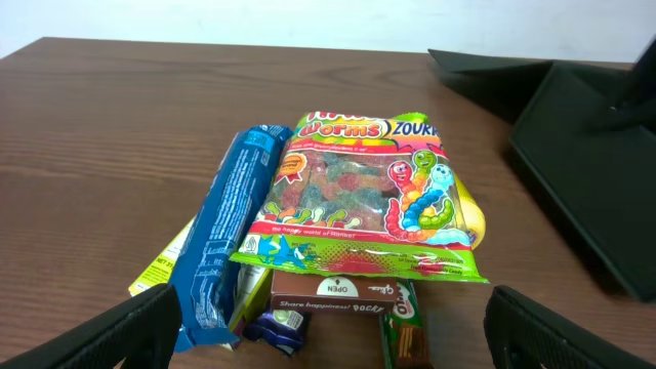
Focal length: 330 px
A straight line from the brown snack box at pixel column 303, row 292 to the blue packet at pixel column 203, row 277 would be 6 centimetres long.
Taking its longest dimension, the brown snack box at pixel column 303, row 292 measures about 7 centimetres.
